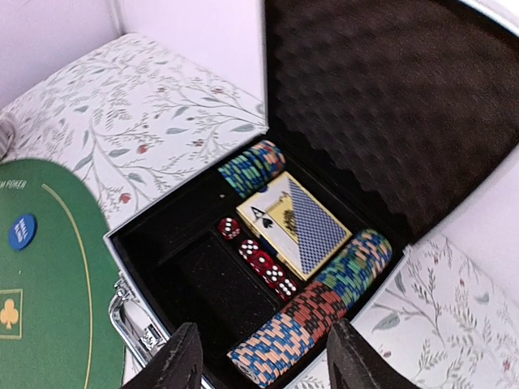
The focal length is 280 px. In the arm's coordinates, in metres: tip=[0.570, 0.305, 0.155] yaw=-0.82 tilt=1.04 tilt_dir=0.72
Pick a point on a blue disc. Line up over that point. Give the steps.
Blue disc: pixel (22, 232)
Where the gripper would land: (259, 345)
Offset right in the image ≈ -0.289 m
Offset up in the image ≈ 0.096 m
Image right, in the arm's axes = (cos(yaw), sin(yaw)) = (cos(-0.82), sin(-0.82)) = (0.682, -0.731)
Image up, in the arm's axes = (-sin(yaw), cos(yaw)) = (0.731, 0.682)
Move = offset right × image right + offset up × image up = -0.289 × (0.682, -0.731) + 0.096 × (0.731, 0.682) = (-0.127, 0.277) m
New position = tip + move = (0.570, 0.305) + (-0.127, 0.277) = (0.443, 0.582) m
Length of the move = √((-0.127)² + 0.277²) = 0.305 m
Lined up before the move (within 0.02 m)? 0.305 ≥ 0.02, so no
